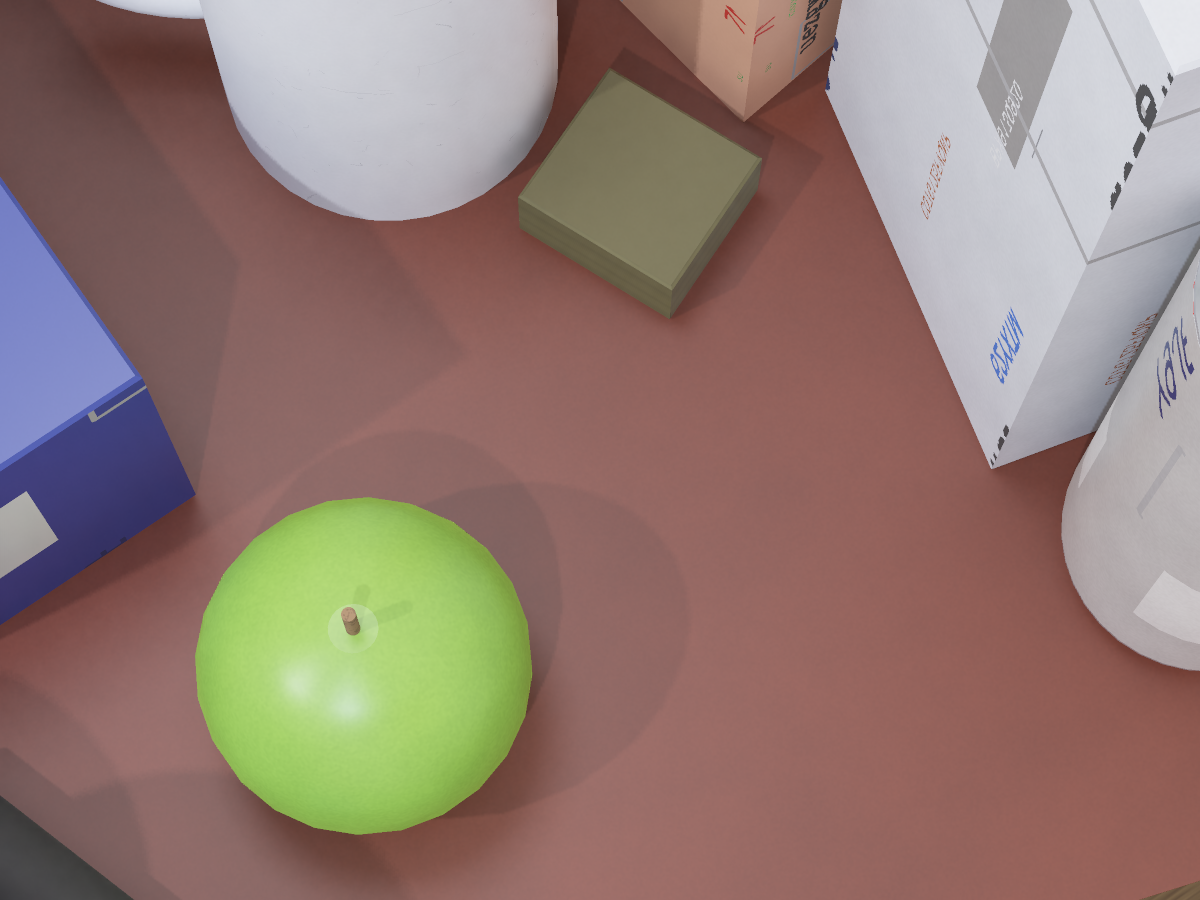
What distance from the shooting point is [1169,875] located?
0.535 meters

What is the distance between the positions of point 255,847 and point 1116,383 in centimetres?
18.0

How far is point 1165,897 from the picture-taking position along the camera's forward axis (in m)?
1.274

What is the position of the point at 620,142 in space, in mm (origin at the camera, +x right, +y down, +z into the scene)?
(4, -59, 558)

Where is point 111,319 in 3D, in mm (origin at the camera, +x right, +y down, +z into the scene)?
(-96, -26, 566)

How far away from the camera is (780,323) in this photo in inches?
22.29

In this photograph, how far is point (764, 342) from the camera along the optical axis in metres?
0.565

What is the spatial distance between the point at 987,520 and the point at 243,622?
148 millimetres

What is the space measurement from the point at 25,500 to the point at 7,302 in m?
0.035

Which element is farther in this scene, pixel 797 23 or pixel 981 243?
pixel 797 23

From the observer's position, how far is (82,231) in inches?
22.48

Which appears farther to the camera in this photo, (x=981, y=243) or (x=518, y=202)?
(x=518, y=202)

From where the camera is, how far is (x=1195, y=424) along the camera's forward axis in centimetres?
44.3

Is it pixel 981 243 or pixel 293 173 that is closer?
pixel 981 243

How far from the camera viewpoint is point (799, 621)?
21.59 inches

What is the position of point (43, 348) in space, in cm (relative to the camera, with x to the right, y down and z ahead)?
(-9.4, -1.7, 48.8)

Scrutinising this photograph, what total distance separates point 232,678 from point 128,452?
4.7 centimetres

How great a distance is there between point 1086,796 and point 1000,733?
2.0 cm

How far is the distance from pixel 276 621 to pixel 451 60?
103 mm

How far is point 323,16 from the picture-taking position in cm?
48.5

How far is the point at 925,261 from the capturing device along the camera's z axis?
21.64 inches
